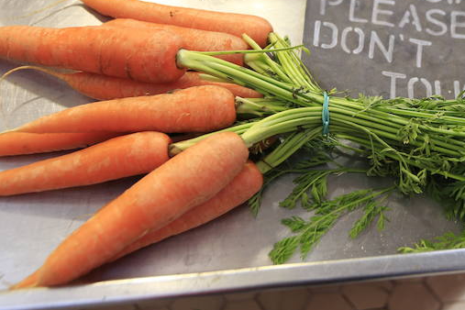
How far is point [295, 239] away from the chalkboard sign at pixel [423, 16] (centimetres)?
21.8 cm.

Range to the chalkboard sign (centimetres)?
53.9 cm.

Find the distance between the carrot at pixel [132, 86] and the camera. Give it in centimetres.
47.1 cm.

Depth of the carrot root at pixel [145, 207] from the viewer (centimetres)?
40.1 cm.

Say which is more distant from the camera: point [33, 148] or point [336, 23].
Point [336, 23].

Find out if point [295, 239] is farther than 80 cm from the camera
True or false?
False.

